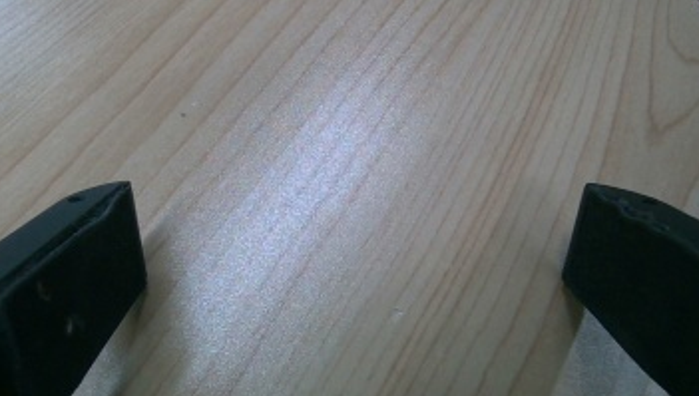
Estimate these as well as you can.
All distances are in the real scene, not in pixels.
1. How far is pixel (132,34) located from pixel (552,383)? Tell me briefly.
Straight line: 14cm.
2. How far away from the viewer does pixel (247,319) sit? Tell me briefly.
I'd say 9cm.
3. What's the camera depth reading for pixel (407,365)? Tell me briefly.
9cm or so.
4. Which sits further from the lens, pixel (552,383) or pixel (132,34)? Tell me briefly.
Pixel (132,34) sits farther back.
5. What's farther from the viewpoint: pixel (188,84) or pixel (690,259)? Tell me briefly.
Farther: pixel (188,84)
6. What's the depth to pixel (466,301)? Tell me briefly.
Close to 10cm.
